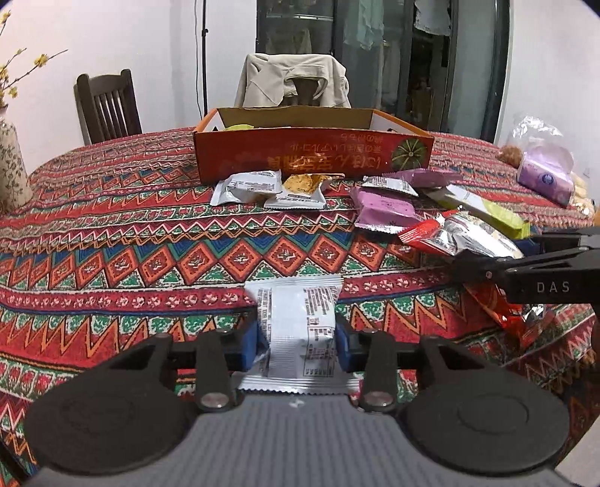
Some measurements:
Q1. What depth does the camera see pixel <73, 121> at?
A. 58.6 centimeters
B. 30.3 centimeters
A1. A

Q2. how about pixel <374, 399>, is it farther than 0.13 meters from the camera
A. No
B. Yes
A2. A

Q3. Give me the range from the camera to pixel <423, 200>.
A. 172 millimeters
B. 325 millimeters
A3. B

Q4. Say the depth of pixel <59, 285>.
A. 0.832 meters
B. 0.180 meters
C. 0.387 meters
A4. B

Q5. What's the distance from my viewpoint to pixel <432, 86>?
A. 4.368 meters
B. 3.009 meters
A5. B

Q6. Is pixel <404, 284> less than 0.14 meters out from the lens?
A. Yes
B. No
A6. B

